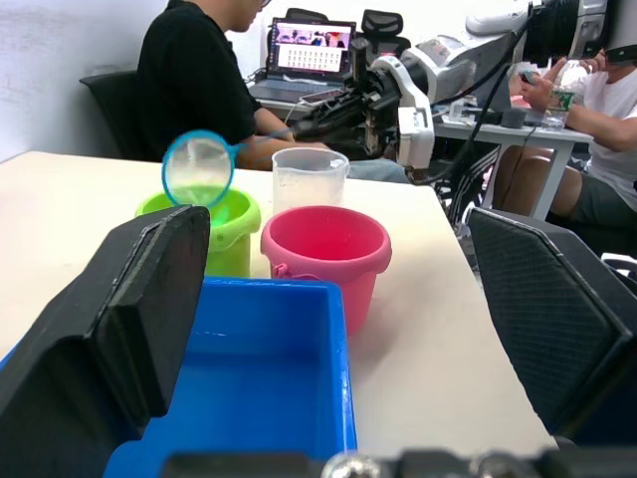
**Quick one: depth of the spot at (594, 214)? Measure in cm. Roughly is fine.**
116 cm

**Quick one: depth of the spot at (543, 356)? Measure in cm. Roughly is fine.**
7 cm

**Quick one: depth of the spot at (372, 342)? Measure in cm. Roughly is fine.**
33 cm

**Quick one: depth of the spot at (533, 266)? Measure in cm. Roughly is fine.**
7 cm

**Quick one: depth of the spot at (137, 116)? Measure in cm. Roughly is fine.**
88 cm

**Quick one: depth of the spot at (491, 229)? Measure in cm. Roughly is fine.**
9 cm

